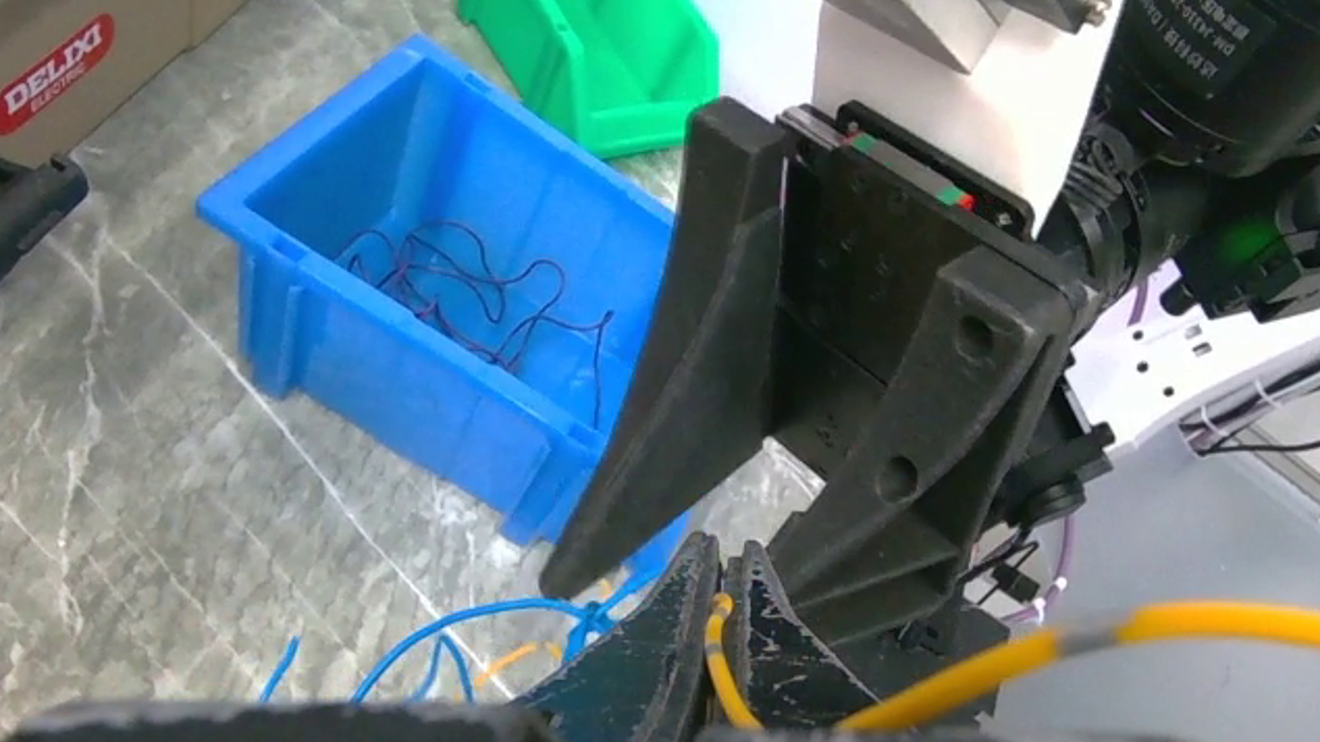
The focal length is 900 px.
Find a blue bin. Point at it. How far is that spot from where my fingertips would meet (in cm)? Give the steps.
Where the fingertips would meet: at (729, 556), depth ≈ 14.9 cm
Blue bin: at (416, 152), depth ≈ 47.1 cm
Ahead = object depth - fingertip depth = 47.1 - 14.9 = 32.2 cm
Right of the fingertips ≈ -17.9 cm
Down from the fingertips ≈ -17.5 cm
Distance = √(ahead² + right² + down²) = √(32.2² + (-17.9)² + (-17.5)²) = 40.8 cm
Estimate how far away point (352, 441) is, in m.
0.441
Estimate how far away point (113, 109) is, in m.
0.446
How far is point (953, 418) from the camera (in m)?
0.167
